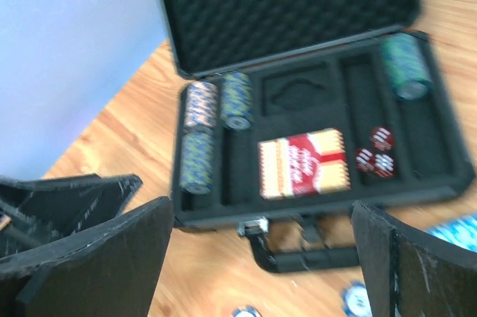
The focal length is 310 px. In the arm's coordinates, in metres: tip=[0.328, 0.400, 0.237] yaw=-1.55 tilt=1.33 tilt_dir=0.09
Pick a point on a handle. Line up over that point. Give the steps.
Handle: at (295, 255)
Going straight down, the gripper lands at: (318, 262)
Offset right in the picture ≈ -0.024 m
Offset up in the picture ≈ 0.007 m
Picture right, in the arm's axes = (cos(yaw), sin(yaw)) = (cos(-1.55), sin(-1.55)) = (0.021, -1.000)
Picture up, in the arm's axes = (-sin(yaw), cos(yaw)) = (1.000, 0.021)
Move = offset right * picture right + offset up * picture up = -0.024 * (0.021, -1.000) + 0.007 * (1.000, 0.021) = (0.006, 0.024) m
Target = tip + move = (0.328, 0.400) + (0.006, 0.024) = (0.334, 0.424) m
Distance to move = sqrt(0.006^2 + 0.024^2) = 0.025 m
Lined up to begin with (within 0.02 m)? 0.025 >= 0.02, so no
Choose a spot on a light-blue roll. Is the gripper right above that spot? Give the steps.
Light-blue roll: at (468, 233)
Going straight down, the gripper lands at: (318, 262)
Offset right in the picture ≈ 0.143 m
Offset up in the picture ≈ 0.017 m
Picture right, in the arm's axes = (cos(yaw), sin(yaw)) = (cos(-1.55), sin(-1.55)) = (0.021, -1.000)
Picture up, in the arm's axes = (-sin(yaw), cos(yaw)) = (1.000, 0.021)
Move = offset right * picture right + offset up * picture up = 0.143 * (0.021, -1.000) + 0.017 * (1.000, 0.021) = (0.020, -0.143) m
Target = tip + move = (0.328, 0.400) + (0.020, -0.143) = (0.348, 0.257) m
Distance to move = sqrt(0.020^2 + (-0.143)^2) = 0.144 m
Lined up (within 0.02 m)? 0.144 >= 0.02, so no
